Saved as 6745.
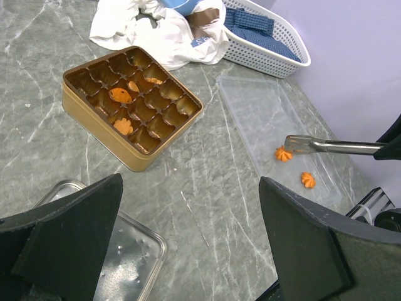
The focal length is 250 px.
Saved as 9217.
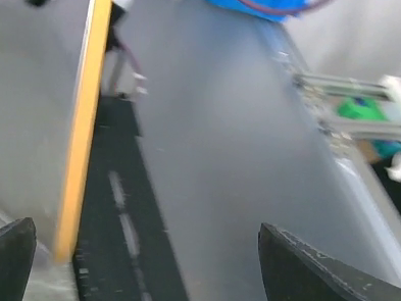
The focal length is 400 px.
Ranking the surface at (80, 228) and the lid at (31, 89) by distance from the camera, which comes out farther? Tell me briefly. I'd go with the surface at (80, 228).
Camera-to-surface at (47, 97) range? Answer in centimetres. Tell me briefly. That's 20.4 cm.
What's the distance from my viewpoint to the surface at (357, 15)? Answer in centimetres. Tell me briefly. Roughly 132.0 cm.
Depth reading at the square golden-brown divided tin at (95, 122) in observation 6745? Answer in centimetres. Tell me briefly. It's 37.6 cm away.
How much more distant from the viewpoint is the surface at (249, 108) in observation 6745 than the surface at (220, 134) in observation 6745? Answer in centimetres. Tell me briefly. Depth difference is 9.6 cm.
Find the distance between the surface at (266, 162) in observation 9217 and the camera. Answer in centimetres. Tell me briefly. The depth is 66.5 cm.
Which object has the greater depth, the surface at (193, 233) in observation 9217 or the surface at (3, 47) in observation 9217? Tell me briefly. That would be the surface at (193, 233) in observation 9217.
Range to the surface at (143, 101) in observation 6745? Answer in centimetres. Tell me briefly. Looks like 42.6 cm.
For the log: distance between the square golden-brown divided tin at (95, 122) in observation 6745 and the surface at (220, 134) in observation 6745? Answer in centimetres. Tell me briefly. I'd say 26.7 cm.
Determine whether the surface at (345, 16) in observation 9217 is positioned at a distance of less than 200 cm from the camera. Yes
